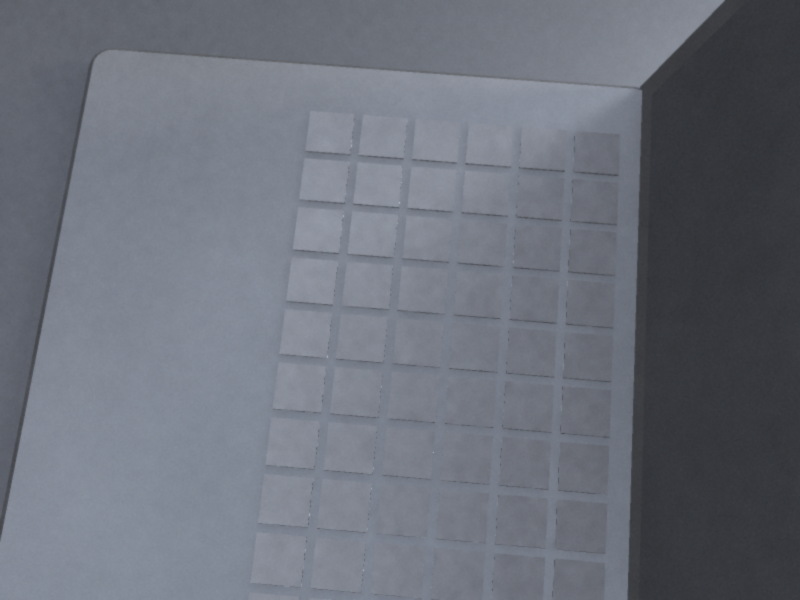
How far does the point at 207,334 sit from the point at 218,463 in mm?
45

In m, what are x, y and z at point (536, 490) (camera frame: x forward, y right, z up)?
(0.425, 0.044, -0.062)

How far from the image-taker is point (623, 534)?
42.0 centimetres

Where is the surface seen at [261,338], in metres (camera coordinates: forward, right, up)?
(0.444, -0.047, -0.013)

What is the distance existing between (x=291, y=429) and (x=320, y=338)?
33 mm

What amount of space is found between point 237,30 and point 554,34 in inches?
4.73

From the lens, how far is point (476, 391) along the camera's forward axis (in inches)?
17.15

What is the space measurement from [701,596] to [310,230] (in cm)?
18.1

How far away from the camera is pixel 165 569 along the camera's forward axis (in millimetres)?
417

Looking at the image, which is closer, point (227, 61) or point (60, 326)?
point (60, 326)

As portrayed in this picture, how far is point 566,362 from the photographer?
0.439 m

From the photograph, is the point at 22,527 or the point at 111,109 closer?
the point at 22,527

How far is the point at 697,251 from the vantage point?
1.339ft

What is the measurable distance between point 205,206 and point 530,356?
0.125 metres

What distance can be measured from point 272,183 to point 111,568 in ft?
0.467

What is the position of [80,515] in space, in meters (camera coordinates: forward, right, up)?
(0.423, -0.103, -0.069)

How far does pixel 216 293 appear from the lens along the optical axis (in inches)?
17.69

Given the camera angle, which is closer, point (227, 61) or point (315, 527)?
point (315, 527)

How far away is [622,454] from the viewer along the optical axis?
1.407 feet

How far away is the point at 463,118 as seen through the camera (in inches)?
18.58

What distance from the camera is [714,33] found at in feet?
1.392
